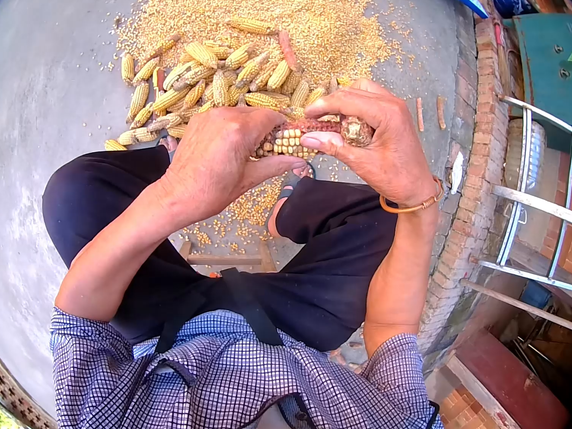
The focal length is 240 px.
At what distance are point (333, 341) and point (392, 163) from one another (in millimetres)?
330

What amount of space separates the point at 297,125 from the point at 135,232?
17.3 cm

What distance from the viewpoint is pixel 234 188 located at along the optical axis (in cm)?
18.1

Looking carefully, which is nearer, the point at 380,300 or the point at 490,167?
the point at 380,300

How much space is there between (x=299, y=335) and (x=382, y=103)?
1.159ft

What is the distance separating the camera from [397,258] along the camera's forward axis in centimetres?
24.5

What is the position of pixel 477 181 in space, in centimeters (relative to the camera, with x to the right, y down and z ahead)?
(88.6, -15.6, 80.7)

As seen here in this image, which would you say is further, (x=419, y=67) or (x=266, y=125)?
(x=419, y=67)

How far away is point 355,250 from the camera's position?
0.334 meters

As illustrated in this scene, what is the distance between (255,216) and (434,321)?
1115 mm

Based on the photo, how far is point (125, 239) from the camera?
0.168m

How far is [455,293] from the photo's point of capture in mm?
963

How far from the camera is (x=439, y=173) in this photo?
33.16 inches

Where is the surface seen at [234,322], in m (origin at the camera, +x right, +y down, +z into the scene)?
(-0.077, 0.161, 0.317)

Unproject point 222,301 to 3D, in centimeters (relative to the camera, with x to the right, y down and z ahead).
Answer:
(-10.2, 14.0, 35.2)

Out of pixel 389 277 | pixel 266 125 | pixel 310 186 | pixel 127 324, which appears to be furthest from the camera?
pixel 310 186

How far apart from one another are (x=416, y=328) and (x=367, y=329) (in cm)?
7.8

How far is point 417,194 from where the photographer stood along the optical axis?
183mm

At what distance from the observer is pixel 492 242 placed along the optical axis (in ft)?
3.082

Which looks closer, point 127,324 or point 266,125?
point 266,125

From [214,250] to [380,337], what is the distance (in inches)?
23.06

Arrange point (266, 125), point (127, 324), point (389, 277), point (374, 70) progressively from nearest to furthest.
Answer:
1. point (266, 125)
2. point (389, 277)
3. point (127, 324)
4. point (374, 70)

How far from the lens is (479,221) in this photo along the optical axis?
2.772 feet
